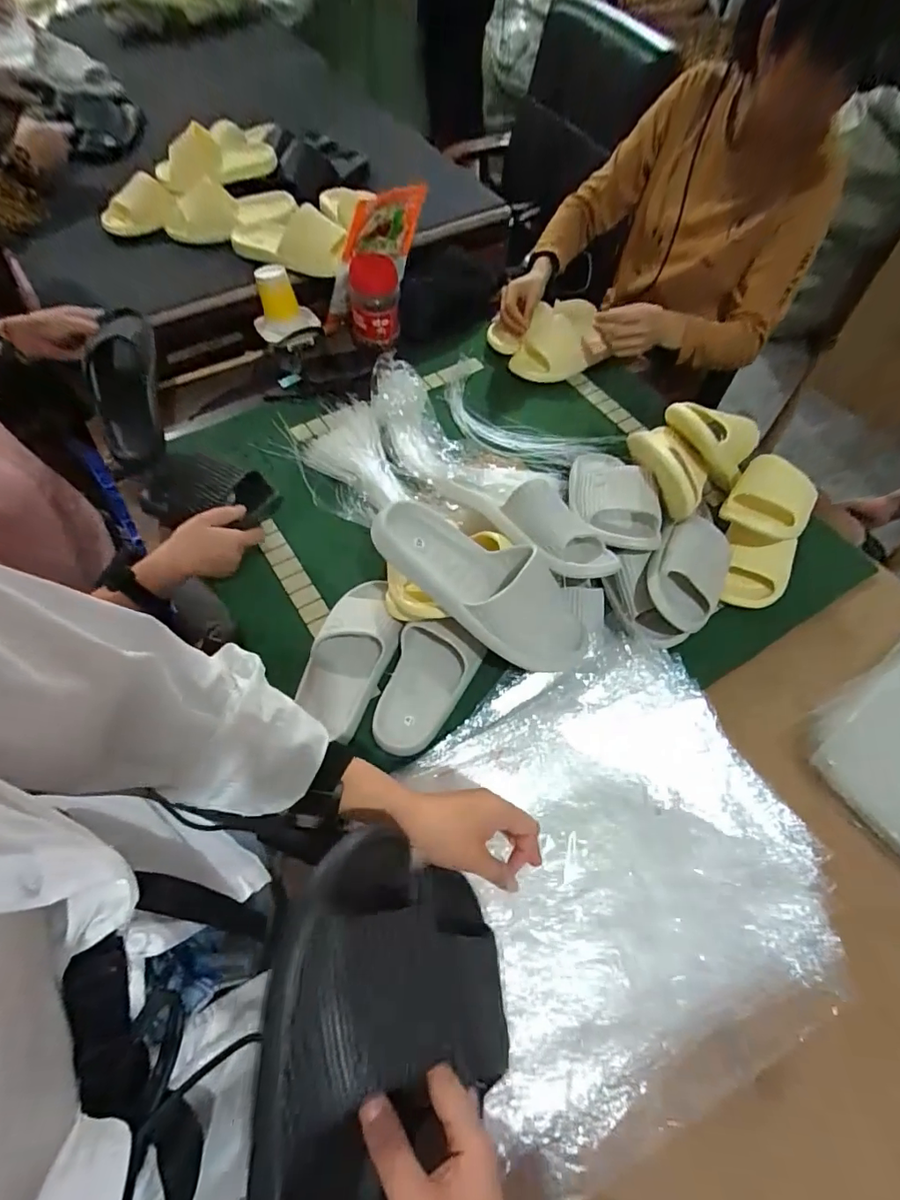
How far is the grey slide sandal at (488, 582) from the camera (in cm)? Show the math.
Endpoints: (391, 504), (580, 663)
True span ≈ 28.8 cm
Span in pixels = √((580 - 391)² + (663 - 504)²) = 247 px
Focal length ≈ 510 px
Depth = focal length · true span / span in pixels = 510 · 28.8 / 247 = 59.5 cm
